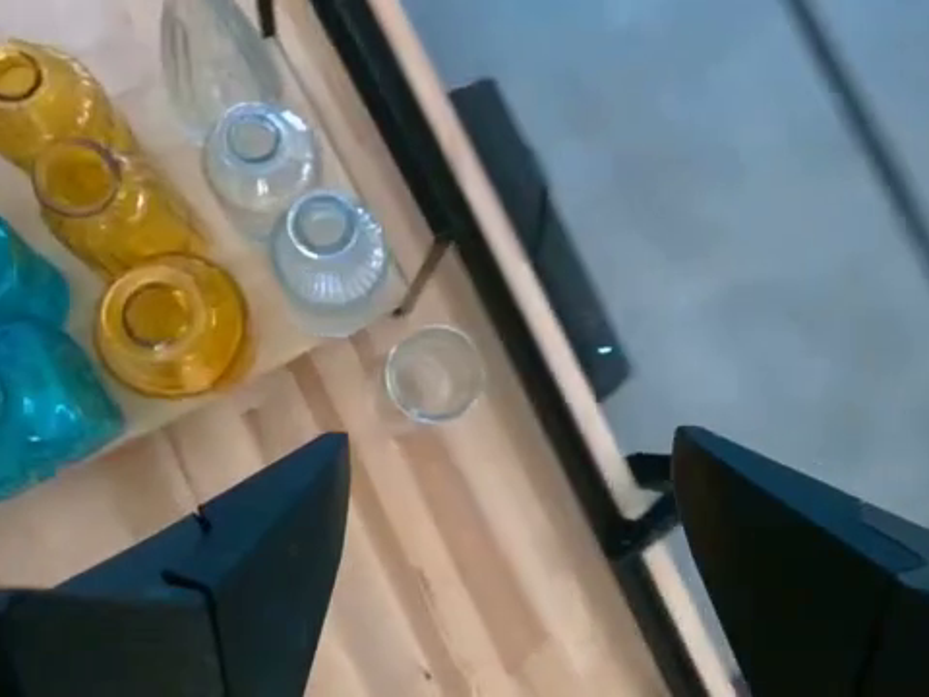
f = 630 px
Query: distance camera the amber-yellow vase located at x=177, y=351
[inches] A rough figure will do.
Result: 11 inches, roughly.
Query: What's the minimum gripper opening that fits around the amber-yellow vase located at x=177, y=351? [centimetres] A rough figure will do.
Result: About 7 centimetres across.
